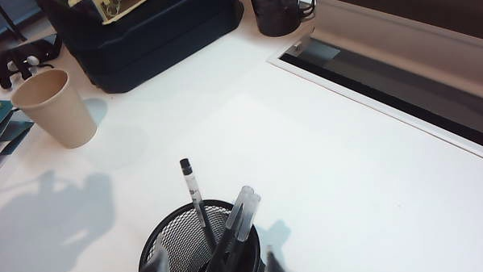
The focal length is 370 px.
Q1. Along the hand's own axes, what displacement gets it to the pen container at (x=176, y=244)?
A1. Left 54 millimeters, down 167 millimeters, forward 139 millimeters

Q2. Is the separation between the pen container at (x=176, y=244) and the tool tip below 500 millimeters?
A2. Yes

